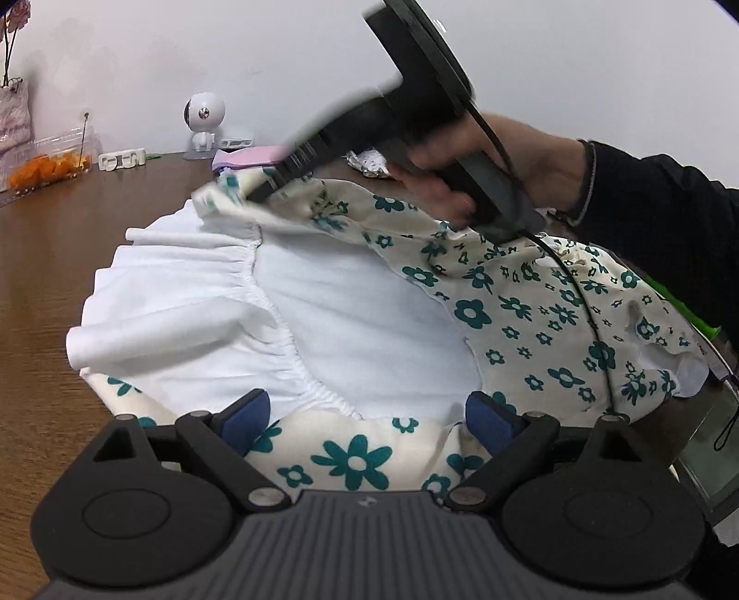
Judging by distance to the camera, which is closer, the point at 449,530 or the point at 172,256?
the point at 449,530

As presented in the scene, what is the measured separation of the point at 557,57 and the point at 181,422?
1060mm

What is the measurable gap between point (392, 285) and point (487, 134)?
12.6cm

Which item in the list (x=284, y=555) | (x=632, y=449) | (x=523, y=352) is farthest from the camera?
(x=523, y=352)

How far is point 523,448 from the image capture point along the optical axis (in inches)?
2.96

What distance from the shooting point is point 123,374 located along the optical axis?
0.460 ft

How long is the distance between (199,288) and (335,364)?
10.9cm

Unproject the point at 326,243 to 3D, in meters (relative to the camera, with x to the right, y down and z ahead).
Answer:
(-0.035, -0.059, 0.285)

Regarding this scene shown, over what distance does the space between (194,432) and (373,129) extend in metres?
0.169

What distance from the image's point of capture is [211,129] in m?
0.510

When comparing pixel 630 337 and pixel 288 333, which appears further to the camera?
pixel 630 337

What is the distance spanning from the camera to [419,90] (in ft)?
0.531

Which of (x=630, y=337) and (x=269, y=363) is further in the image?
(x=630, y=337)

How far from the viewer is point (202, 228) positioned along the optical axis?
277 millimetres

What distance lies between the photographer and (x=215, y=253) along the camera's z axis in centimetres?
24.6

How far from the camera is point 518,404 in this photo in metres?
0.172

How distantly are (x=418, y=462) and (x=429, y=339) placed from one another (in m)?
0.094

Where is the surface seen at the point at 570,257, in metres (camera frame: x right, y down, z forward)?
(0.232, -0.064, 0.347)

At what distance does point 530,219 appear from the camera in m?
0.204

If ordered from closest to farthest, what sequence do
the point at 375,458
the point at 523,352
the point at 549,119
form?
the point at 375,458, the point at 523,352, the point at 549,119

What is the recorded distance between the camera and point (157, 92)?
474 mm

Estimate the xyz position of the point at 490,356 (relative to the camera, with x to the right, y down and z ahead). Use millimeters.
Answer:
(74, 26, 202)

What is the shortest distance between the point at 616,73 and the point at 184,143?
123.5 centimetres
